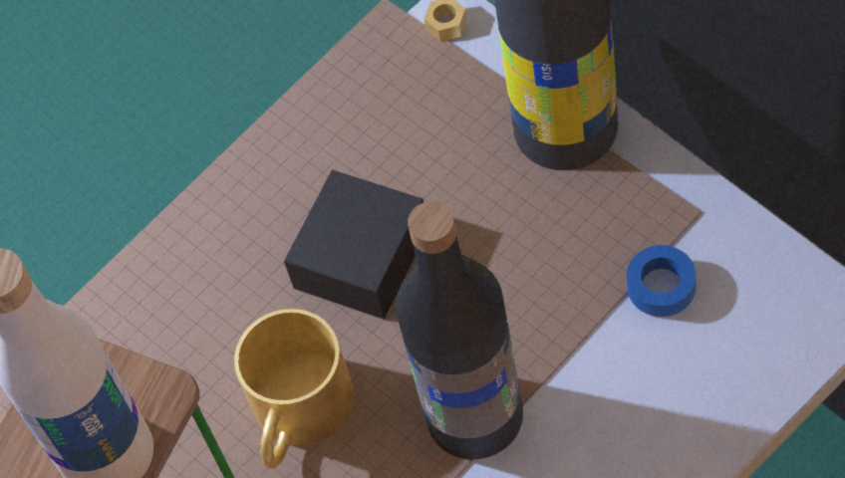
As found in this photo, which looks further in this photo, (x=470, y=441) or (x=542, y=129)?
(x=542, y=129)

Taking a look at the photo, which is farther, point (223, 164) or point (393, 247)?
point (223, 164)

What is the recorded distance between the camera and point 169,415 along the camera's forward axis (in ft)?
4.149

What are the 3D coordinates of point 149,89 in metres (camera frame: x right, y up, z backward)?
(-0.344, 0.190, -2.567)

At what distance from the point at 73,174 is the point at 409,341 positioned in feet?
3.882

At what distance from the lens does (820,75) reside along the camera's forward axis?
1.744m

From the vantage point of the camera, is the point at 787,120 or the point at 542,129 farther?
the point at 787,120

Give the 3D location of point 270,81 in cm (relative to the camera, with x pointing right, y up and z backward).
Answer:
(-19.1, 19.8, -255.1)

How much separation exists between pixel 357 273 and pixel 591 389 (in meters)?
0.205

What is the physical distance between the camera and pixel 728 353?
158.7cm

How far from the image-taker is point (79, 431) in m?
1.162

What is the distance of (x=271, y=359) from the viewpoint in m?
1.612

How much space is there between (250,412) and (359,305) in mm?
122

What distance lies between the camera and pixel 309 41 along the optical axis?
101.37 inches

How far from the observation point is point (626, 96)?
2.076 m

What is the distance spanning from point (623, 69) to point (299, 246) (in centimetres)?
54.1

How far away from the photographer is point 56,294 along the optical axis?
95.79 inches

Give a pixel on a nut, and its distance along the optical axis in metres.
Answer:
[448, 27], 1.750 metres
